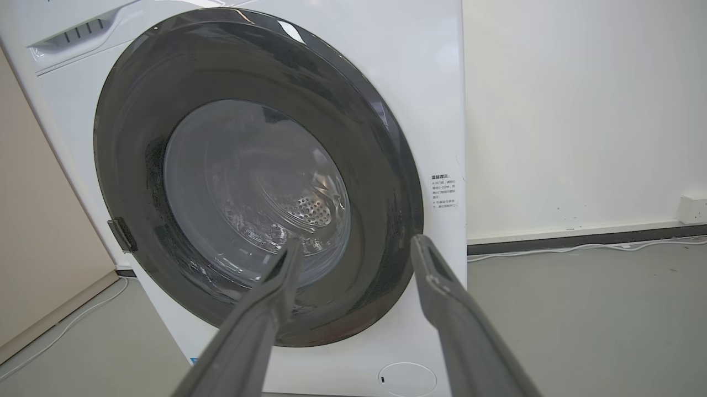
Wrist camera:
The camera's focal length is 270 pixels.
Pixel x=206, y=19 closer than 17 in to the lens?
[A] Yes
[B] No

[A]

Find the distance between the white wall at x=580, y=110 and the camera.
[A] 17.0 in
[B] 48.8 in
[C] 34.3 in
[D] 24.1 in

[D]

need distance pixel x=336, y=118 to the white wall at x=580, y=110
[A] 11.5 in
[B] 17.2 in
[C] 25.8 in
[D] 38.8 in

[C]

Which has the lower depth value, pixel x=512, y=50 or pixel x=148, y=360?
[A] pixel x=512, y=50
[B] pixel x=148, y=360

[A]

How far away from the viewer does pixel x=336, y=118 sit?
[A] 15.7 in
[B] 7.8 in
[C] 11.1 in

[C]

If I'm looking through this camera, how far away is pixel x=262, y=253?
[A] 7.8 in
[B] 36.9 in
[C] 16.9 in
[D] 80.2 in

[C]

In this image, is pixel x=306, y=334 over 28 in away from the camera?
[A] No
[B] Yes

[A]

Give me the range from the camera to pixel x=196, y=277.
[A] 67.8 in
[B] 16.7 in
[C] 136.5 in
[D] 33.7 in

[B]

